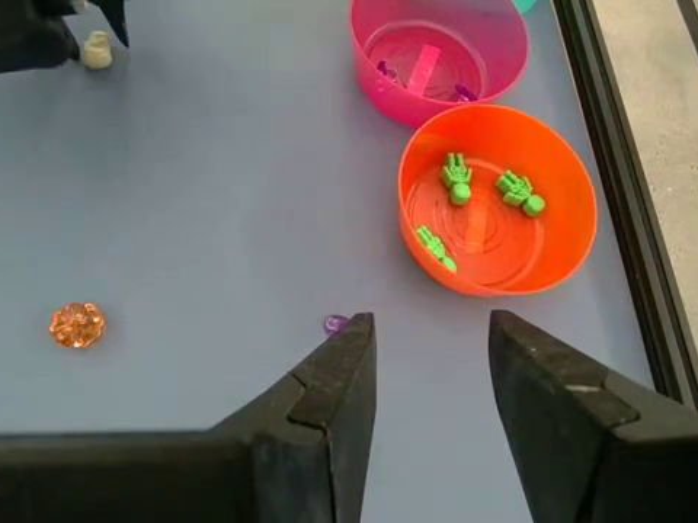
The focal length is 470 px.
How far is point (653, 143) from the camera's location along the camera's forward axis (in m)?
1.355

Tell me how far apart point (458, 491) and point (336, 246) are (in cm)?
15.2

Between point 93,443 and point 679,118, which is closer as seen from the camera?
point 93,443

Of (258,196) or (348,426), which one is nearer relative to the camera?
(348,426)

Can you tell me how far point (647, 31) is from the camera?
151.4 centimetres

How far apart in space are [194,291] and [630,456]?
0.246m

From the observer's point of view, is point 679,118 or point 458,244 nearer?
point 458,244

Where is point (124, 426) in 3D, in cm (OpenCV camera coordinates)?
(-11.1, 8.2, 24.2)

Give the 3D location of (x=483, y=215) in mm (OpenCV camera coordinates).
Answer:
(87, -30, 299)

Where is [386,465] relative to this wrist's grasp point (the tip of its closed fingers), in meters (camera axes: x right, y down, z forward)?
(0.001, 0.090, 0.140)

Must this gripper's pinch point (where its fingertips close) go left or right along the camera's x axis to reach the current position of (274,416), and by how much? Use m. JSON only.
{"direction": "left", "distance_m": 0.029}

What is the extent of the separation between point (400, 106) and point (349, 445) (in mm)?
260

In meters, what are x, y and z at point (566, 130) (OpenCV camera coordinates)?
(0.159, -0.097, 0.334)

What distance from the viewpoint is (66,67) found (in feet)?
0.997

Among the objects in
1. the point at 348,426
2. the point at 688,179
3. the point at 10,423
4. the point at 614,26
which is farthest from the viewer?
the point at 614,26

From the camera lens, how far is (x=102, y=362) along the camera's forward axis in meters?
0.251

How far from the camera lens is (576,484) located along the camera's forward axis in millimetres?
64

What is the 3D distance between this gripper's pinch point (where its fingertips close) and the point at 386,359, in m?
0.163

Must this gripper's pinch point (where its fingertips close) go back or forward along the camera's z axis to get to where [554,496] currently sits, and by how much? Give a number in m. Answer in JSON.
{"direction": "back", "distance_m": 0.037}

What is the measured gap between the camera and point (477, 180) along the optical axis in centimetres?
30.7

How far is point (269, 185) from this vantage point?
0.963 ft

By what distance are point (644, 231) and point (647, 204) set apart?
22 mm

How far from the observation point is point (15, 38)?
7.47 inches

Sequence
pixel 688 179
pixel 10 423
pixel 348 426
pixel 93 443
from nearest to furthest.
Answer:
pixel 93 443, pixel 348 426, pixel 10 423, pixel 688 179

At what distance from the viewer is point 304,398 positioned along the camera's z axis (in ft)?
0.222

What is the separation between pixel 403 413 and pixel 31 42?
23.8 cm

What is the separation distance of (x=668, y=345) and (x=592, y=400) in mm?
269
